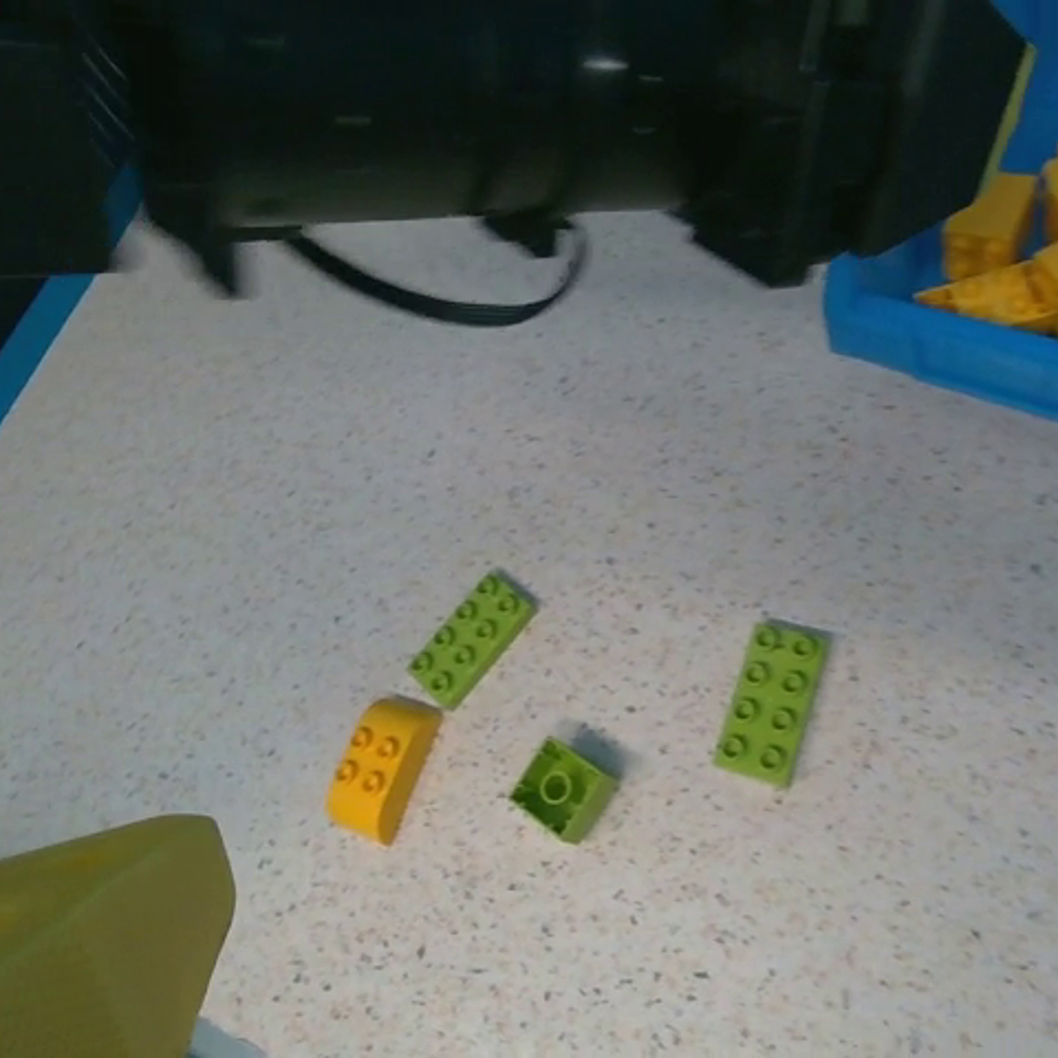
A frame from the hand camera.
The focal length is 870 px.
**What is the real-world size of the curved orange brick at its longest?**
63 millimeters

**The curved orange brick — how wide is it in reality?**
37 millimeters

